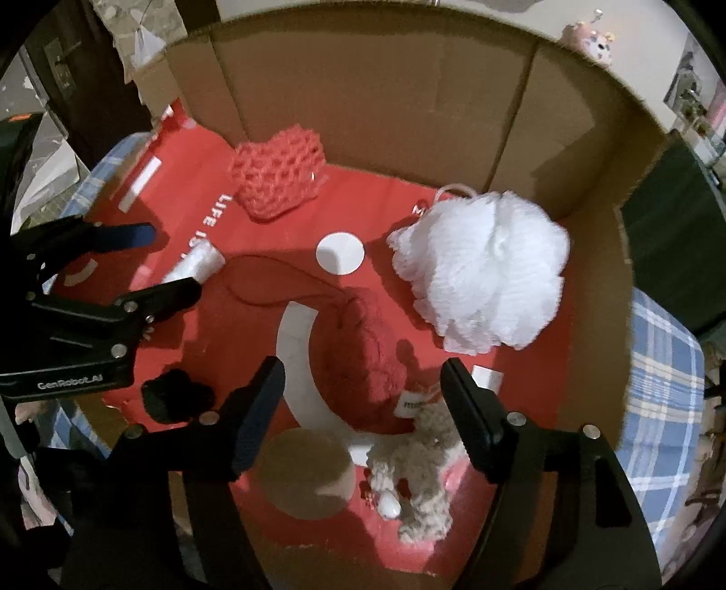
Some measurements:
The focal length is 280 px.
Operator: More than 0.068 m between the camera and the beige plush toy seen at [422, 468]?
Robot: Yes.
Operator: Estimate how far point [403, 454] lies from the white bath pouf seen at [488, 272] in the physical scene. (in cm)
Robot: 9.1 cm.
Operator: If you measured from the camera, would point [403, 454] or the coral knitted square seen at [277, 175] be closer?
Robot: Point [403, 454].
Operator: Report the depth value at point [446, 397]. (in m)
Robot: 0.104 m.
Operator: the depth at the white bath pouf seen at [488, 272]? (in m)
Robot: 0.113 m.
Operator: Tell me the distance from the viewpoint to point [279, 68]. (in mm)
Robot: 141 mm.
